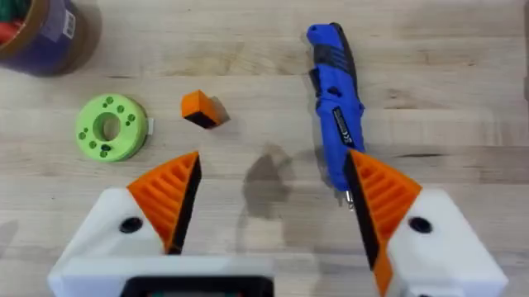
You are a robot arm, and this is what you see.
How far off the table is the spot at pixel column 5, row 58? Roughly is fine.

84 mm.

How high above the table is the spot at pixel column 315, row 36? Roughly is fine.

31 mm.

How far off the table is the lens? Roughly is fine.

388 mm.

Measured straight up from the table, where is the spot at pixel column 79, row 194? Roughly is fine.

0 mm.

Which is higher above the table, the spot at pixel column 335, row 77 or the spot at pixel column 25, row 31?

The spot at pixel column 25, row 31.

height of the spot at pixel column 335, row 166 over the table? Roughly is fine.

41 mm.

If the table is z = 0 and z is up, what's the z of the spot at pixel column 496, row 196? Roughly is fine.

0 mm.

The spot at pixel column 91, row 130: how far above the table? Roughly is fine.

21 mm.

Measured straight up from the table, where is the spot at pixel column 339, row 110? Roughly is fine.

43 mm.

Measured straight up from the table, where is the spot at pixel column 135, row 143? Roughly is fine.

20 mm.

